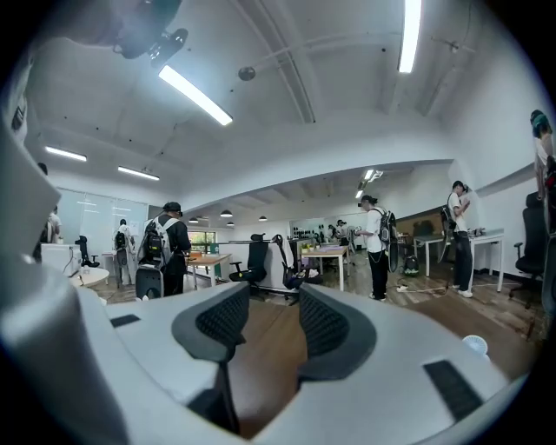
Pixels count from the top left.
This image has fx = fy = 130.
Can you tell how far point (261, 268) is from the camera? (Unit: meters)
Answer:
Its depth is about 2.20 m.
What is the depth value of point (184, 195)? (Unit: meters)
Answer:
Roughly 4.18 m.
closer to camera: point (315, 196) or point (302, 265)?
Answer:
Point (302, 265), by the look of it.
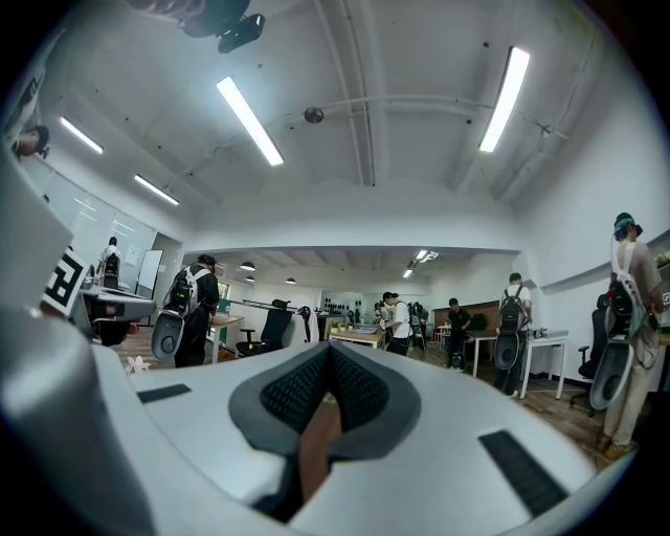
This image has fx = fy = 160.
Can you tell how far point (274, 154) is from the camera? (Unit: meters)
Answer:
Its depth is about 1.66 m.
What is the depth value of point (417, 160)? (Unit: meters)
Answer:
Roughly 2.16 m.
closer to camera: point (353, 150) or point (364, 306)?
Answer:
Point (353, 150), by the look of it.
